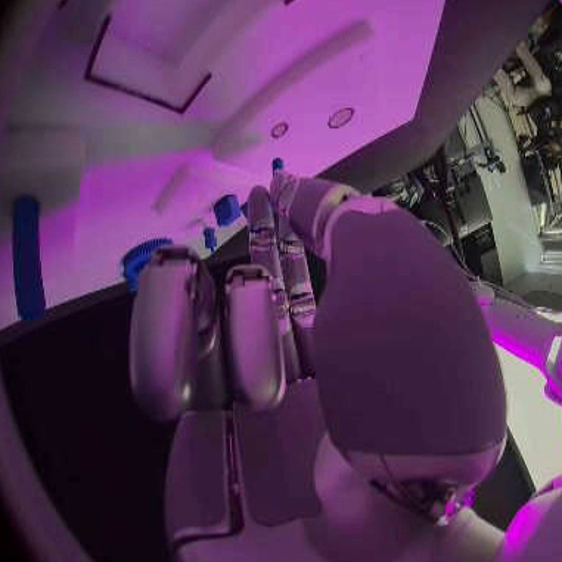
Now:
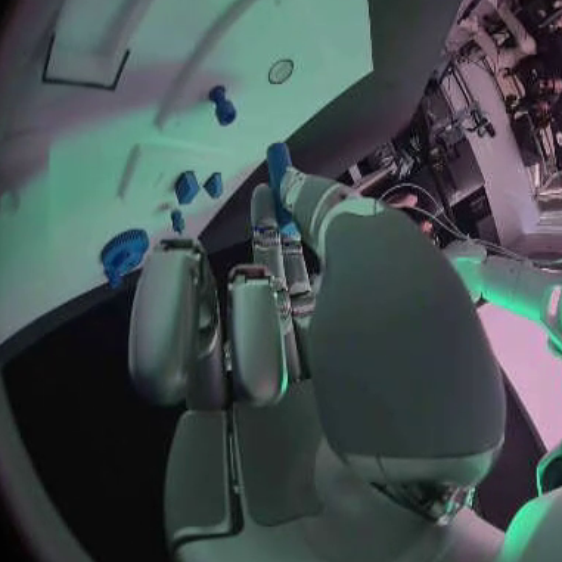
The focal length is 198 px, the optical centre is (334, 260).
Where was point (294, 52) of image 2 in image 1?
[357, 101]
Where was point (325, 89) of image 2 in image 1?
[369, 133]
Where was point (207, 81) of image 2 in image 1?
[273, 118]
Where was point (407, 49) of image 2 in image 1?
[446, 102]
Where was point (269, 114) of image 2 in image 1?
[317, 151]
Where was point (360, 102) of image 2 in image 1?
[394, 143]
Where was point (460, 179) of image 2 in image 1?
[469, 212]
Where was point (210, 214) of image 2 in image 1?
[235, 230]
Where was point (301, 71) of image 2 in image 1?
[357, 118]
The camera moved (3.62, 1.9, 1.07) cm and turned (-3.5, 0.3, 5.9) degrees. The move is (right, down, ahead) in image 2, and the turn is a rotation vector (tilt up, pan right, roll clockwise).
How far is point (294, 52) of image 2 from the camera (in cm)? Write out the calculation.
Match in image 1: (357, 101)
Lens distortion: too large to triangulate
Depth ≈ 11.7 cm
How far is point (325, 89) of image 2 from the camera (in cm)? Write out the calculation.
Match in image 1: (369, 133)
Lens distortion: too large to triangulate
Depth ≈ 18.6 cm
